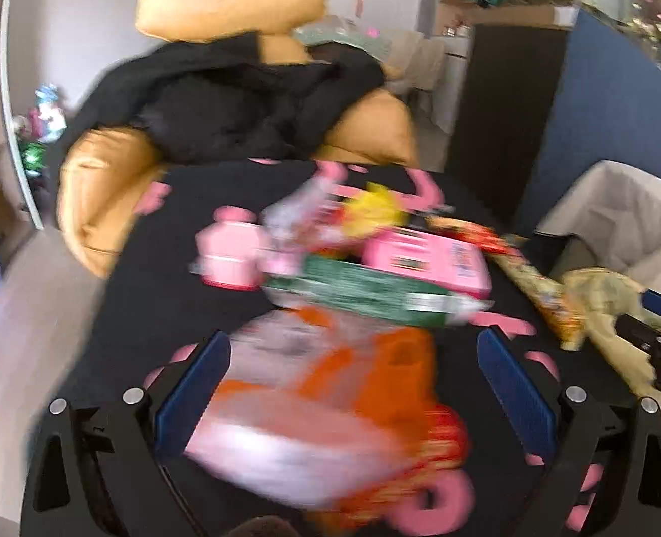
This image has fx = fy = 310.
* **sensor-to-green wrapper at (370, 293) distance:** 21.7cm
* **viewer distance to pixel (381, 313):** 21.0cm
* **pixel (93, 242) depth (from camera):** 40.9cm
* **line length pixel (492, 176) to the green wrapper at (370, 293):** 57.4cm
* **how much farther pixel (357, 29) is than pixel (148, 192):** 166.0cm
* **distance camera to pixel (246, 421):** 10.9cm
